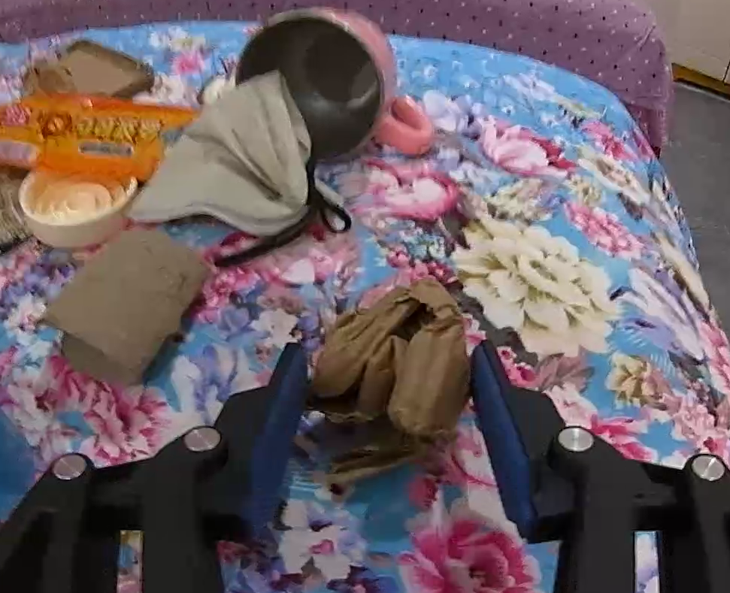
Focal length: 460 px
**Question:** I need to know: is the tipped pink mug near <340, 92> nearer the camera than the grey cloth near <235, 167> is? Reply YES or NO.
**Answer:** NO

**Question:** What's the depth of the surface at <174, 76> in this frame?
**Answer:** around 28.4 centimetres

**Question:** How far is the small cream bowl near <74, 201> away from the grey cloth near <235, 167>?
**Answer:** around 8.2 centimetres

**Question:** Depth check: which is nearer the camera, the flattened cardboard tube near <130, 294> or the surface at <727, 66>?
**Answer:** the flattened cardboard tube near <130, 294>

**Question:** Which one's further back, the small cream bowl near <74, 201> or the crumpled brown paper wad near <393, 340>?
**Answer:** the small cream bowl

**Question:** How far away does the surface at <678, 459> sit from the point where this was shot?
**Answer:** around 12.3 centimetres

